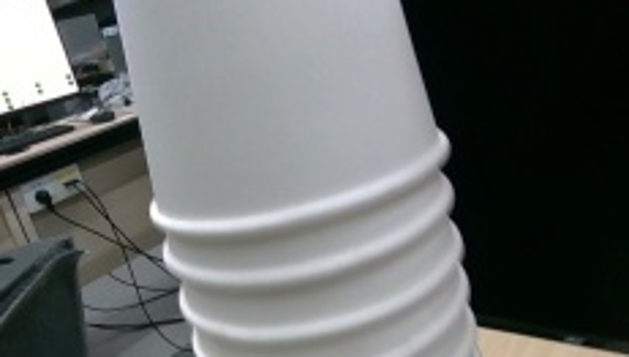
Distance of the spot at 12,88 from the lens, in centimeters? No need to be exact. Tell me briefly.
From the viewpoint of this photo, the spot at 12,88 is 177 centimeters away.

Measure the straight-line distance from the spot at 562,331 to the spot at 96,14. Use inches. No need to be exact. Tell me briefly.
A string stretched from the spot at 562,331 to the spot at 96,14 would measure 190 inches.

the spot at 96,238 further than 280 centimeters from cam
nope

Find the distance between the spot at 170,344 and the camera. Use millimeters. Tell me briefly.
The distance between the lens and the spot at 170,344 is 1921 millimeters.

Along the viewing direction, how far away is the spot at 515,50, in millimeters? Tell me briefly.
Looking through the camera, the spot at 515,50 is about 472 millimeters away.

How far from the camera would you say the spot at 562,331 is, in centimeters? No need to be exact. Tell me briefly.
The spot at 562,331 appears at a camera distance of 52 centimeters.

